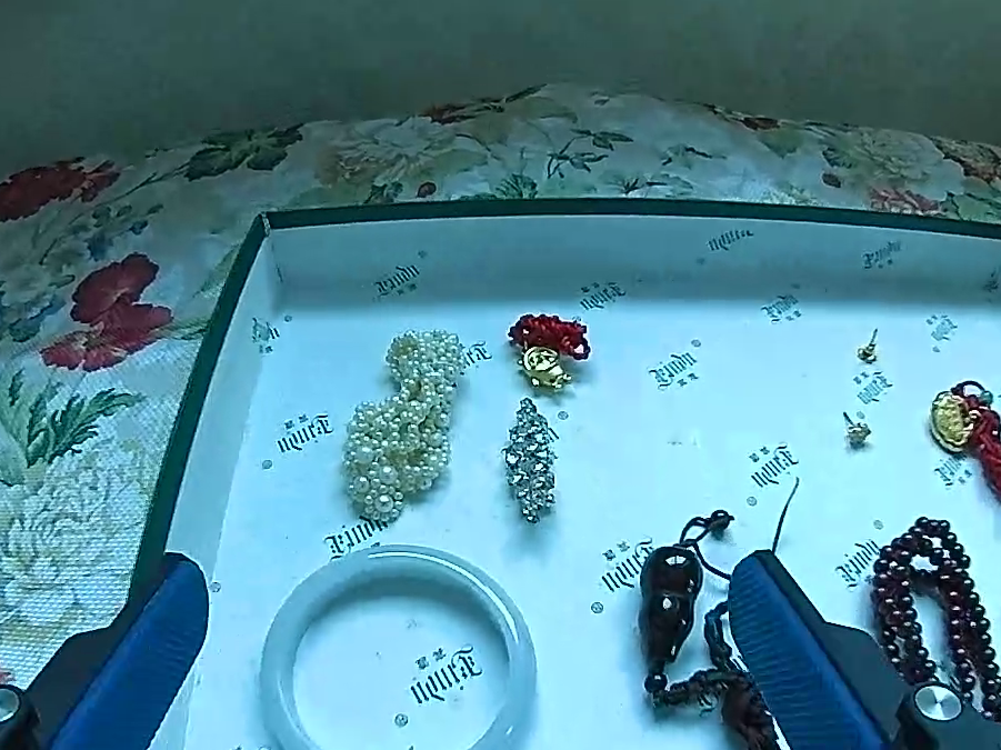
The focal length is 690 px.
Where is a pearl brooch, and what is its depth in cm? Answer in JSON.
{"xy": [399, 443], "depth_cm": 19.7}
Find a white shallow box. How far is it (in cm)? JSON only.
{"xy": [732, 323], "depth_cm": 24.1}
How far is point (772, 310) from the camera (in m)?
0.244
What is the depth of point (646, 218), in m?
0.239
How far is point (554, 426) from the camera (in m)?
0.214
